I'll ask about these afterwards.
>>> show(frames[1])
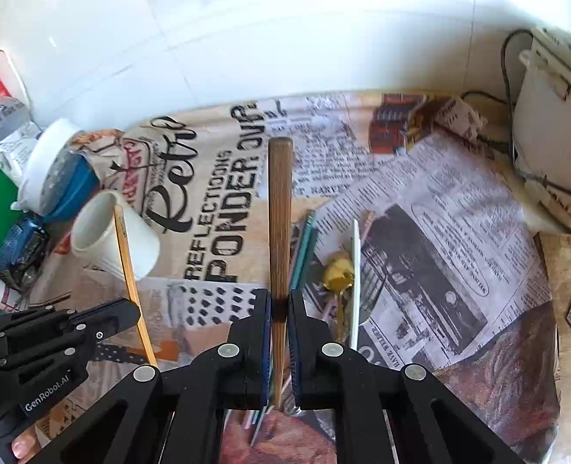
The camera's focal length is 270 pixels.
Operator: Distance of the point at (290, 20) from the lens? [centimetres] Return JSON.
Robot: {"estimate_cm": 27.0}
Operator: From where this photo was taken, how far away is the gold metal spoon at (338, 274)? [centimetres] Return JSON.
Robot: {"estimate_cm": 26.3}
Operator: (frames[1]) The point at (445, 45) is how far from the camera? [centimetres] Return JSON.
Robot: {"estimate_cm": 26.0}
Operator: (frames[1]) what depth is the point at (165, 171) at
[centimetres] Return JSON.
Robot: {"estimate_cm": 41.0}
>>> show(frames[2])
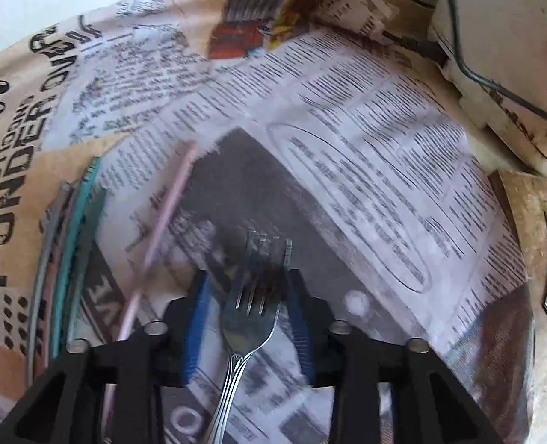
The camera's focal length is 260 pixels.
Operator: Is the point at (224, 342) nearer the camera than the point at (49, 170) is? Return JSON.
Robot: {"estimate": true}
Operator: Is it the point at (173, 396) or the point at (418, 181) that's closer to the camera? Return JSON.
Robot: {"estimate": "point at (173, 396)"}
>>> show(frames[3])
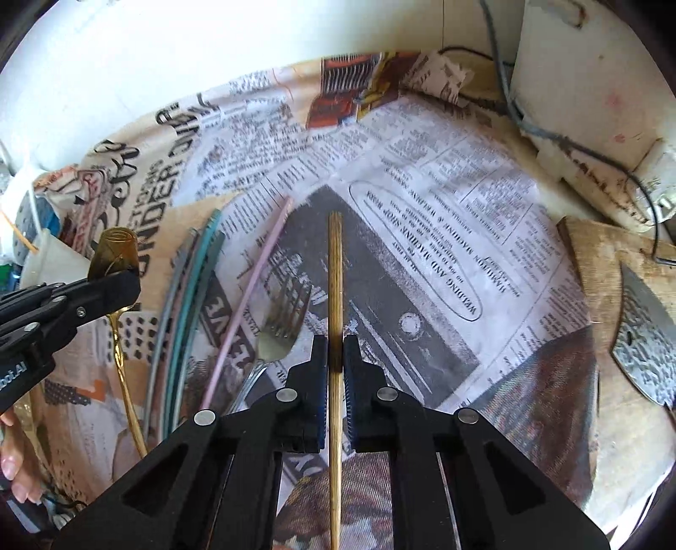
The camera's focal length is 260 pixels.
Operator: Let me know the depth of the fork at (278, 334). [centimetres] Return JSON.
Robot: {"estimate_cm": 16.5}
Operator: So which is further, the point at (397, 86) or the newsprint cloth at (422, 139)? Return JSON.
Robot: {"estimate": "point at (397, 86)"}
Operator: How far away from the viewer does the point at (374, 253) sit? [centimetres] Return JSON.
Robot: {"estimate_cm": 17.3}
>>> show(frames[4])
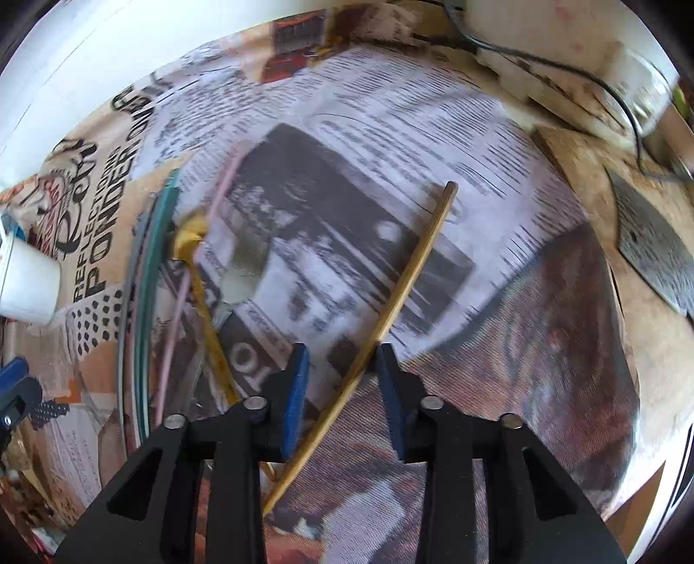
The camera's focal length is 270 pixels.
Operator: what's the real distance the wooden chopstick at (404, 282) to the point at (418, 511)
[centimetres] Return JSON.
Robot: {"estimate_cm": 12.5}
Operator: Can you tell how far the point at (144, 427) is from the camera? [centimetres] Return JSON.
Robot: {"estimate_cm": 12.5}
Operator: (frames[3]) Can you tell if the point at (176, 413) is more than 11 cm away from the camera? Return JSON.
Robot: {"estimate": true}
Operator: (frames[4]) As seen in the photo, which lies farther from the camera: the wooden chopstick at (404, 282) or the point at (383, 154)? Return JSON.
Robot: {"estimate": "point at (383, 154)"}
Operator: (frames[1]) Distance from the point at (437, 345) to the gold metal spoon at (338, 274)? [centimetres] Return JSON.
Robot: {"estimate_cm": 12.5}
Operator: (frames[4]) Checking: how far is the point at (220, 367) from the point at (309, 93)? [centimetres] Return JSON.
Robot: {"estimate_cm": 22.3}
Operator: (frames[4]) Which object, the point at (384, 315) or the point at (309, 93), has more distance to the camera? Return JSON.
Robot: {"estimate": "point at (309, 93)"}
